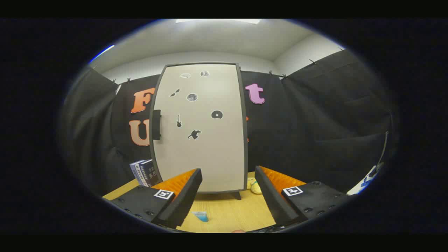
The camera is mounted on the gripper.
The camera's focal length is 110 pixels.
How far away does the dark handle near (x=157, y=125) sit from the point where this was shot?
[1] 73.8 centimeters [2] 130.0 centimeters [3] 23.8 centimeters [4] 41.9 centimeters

[4]

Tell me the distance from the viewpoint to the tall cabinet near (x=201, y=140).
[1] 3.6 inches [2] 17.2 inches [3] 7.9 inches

[2]

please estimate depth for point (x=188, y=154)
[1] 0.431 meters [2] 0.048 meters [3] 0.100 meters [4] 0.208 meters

[1]

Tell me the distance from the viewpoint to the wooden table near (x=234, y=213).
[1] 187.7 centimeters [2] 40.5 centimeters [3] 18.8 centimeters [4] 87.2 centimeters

[2]

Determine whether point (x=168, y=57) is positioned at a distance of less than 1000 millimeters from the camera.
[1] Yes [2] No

[2]

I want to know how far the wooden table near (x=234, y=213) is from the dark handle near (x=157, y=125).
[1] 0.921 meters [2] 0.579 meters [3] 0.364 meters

[2]

